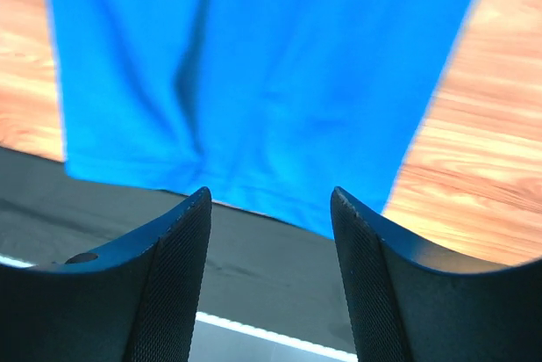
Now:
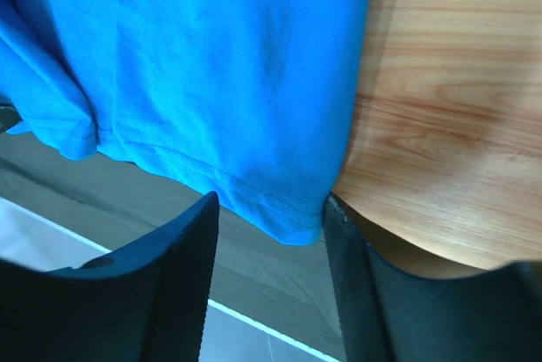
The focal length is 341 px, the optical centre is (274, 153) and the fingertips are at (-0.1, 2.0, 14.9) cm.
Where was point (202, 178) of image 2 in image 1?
[287, 209]
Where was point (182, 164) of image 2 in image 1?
[272, 200]
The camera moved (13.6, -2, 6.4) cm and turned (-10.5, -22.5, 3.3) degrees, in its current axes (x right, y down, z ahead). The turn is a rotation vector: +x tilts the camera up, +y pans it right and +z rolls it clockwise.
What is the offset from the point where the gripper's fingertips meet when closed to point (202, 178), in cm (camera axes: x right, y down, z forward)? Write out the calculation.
Match in image 1: (287, 209)
Lens distortion: small
With the camera's turn undone = (287, 209) rotated by (10.5, 22.5, -3.3) degrees = (432, 143)
Shift in x = 432 - 202 = 230 px
Pixels from centre = 432 - 274 = 158 px
Depth = (focal length · move right - pixels from centre · move ahead) / shift = (341 · 13.6 - 158 · 6.4) / 230 = (4637.6 - 1011.2) / 230 = 3626.4 / 230 = 15.8 cm
Right of the camera = (x - centre x) · depth / focal length = (202 - 274) · 15.8 / 341 = -3.3 cm
Down from the camera = (y - centre y) · depth / focal length = (178 - 153) · 15.8 / 341 = 1.2 cm
From the fingertips = (right, down, depth) - fingertips = (-3.3, 1.2, 15.8) - (-0.1, 2.0, 14.9) = (-3.2, -0.8, 0.9) cm
Between the fingers? maybe
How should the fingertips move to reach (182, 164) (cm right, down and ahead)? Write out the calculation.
Match in image 1: (272, 200)
Lens distortion: small
With the camera's turn undone = (272, 200) rotated by (10.5, 22.5, -3.3) degrees = (414, 134)
Shift in x = 414 - 182 = 232 px
Pixels from centre = 414 - 274 = 140 px
Depth = (focal length · move right - pixels from centre · move ahead) / shift = (341 · 13.6 - 140 · 6.4) / 232 = (4637.6 - 896) / 232 = 3741.6 / 232 = 16.1 cm
Right of the camera = (x - centre x) · depth / focal length = (182 - 274) · 16.1 / 341 = -4.3 cm
Down from the camera = (y - centre y) · depth / focal length = (164 - 153) · 16.1 / 341 = 0.5 cm
From the fingertips = (right, down, depth) - fingertips = (-4.3, 0.5, 16.1) - (-0.1, 2.0, 14.9) = (-4.2, -1.5, 1.2) cm
Between the fingers? no
